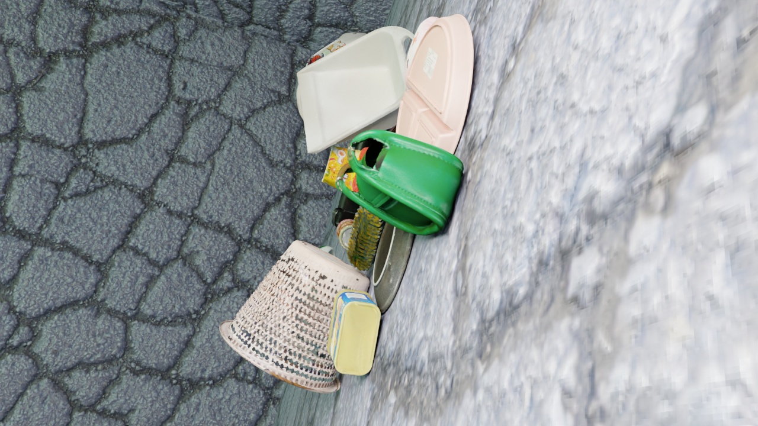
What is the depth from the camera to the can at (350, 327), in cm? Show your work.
Opposite edges: (360, 290), (346, 374)
True span across the view: about 11.6 cm
Span in the image = sqrt((360 - 346)^2 + (374 - 290)^2) = 85 px
Focal length: about 540 px
Depth = focal length * true span / span in the image = 540 * 11.6 / 85 = 73.7 cm
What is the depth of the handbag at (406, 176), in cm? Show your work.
Opposite edges: (347, 157), (455, 199)
True span across the view: about 11.9 cm
Span in the image = sqrt((455 - 347)^2 + (199 - 157)^2) = 116 px
Depth = focal length * true span / span in the image = 540 * 11.9 / 116 = 55.4 cm
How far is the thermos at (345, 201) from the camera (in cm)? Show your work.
Opposite edges: (371, 143), (334, 225)
True span across the view: about 22.4 cm
Span in the image = sqrt((371 - 334)^2 + (225 - 143)^2) = 90 px
Depth = focal length * true span / span in the image = 540 * 22.4 / 90 = 134.4 cm
